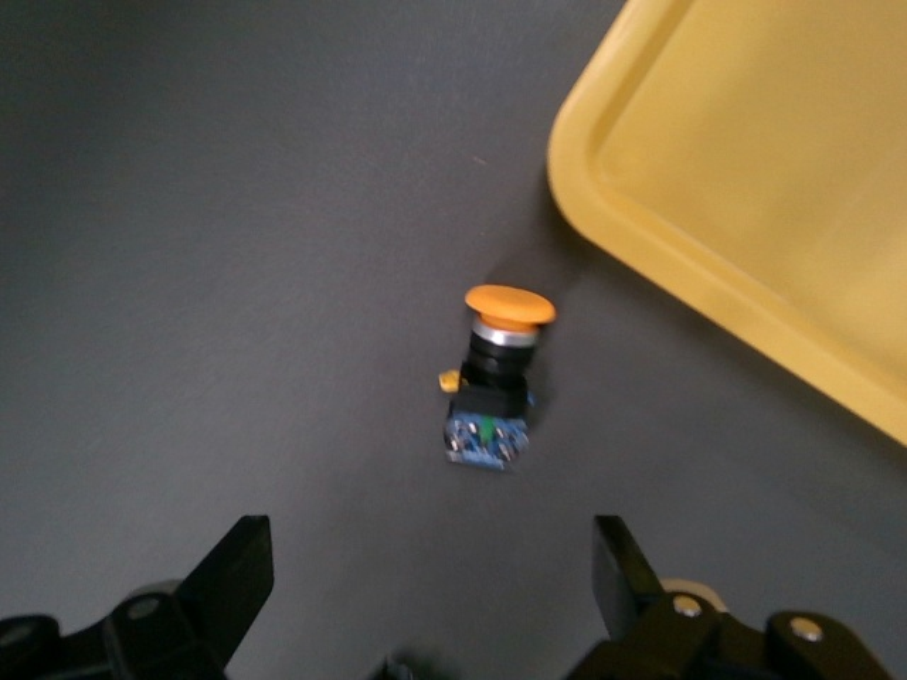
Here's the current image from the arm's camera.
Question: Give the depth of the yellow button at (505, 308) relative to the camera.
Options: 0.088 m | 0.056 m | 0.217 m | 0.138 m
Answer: 0.217 m

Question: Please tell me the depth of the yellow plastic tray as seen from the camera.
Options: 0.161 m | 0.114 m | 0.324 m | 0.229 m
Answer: 0.229 m

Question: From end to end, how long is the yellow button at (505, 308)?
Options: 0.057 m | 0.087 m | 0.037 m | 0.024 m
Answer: 0.037 m

